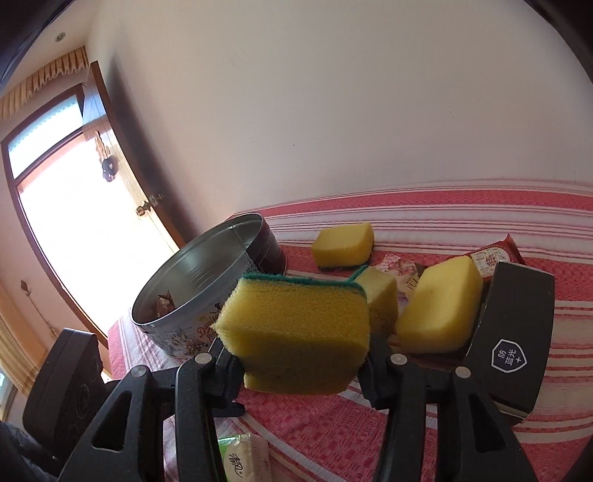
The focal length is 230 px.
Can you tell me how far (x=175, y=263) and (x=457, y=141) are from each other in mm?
582

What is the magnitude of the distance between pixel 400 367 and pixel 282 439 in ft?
0.393

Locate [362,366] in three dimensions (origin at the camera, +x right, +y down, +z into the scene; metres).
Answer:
(0.025, 0.044, 0.081)

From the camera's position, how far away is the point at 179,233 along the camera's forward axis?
101.4 cm

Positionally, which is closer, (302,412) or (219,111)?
(302,412)

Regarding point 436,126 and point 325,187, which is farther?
point 325,187

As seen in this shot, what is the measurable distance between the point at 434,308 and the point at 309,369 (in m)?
0.090

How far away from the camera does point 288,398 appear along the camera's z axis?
6.17 inches

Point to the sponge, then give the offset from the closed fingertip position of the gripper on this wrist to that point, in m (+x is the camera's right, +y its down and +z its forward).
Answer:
[297, 334], offset (-0.002, -0.010, -0.056)

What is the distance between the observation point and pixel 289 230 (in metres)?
0.440

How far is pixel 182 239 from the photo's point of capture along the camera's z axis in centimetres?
102.5

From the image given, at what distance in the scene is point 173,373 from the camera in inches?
2.68

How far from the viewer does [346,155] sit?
43.9 cm

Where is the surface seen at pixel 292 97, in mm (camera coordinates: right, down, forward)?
(-14, -334, 403)

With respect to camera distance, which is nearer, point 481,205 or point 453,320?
point 453,320

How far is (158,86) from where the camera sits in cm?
55.8

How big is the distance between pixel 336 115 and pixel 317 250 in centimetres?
29.8

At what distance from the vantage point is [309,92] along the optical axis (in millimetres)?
378
